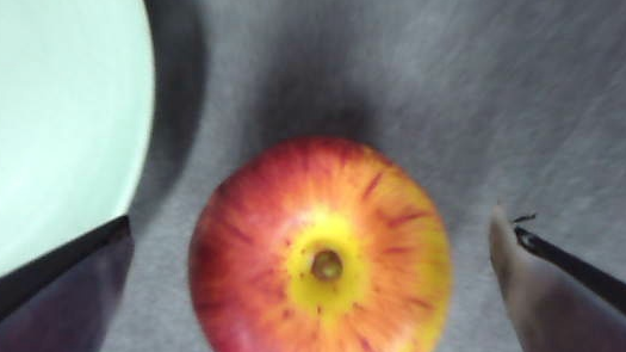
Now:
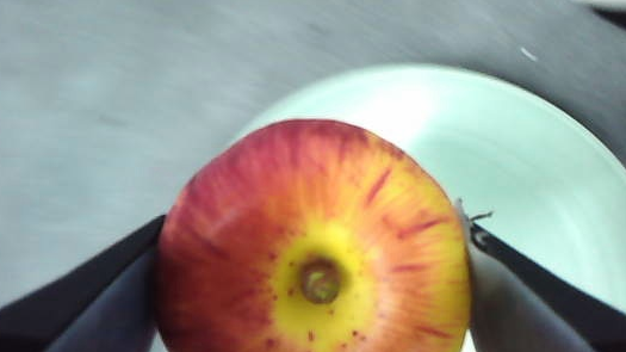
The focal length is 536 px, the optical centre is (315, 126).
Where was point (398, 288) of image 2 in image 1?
moved
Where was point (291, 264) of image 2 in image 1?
moved
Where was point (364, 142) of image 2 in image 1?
moved
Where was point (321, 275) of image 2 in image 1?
moved
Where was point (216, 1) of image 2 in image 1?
out of view
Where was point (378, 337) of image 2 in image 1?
moved
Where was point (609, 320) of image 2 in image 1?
on the gripper
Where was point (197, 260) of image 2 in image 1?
moved
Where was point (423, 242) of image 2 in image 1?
moved
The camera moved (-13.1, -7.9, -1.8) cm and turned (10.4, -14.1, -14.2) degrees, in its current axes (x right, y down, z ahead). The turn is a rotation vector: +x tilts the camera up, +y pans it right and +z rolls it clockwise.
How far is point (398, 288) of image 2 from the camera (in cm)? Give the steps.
In image 1: it moved, so can't triangulate
Depth ≈ 10.6 cm
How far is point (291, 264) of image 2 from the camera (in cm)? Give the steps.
In image 1: it moved, so can't triangulate
Depth ≈ 10.6 cm
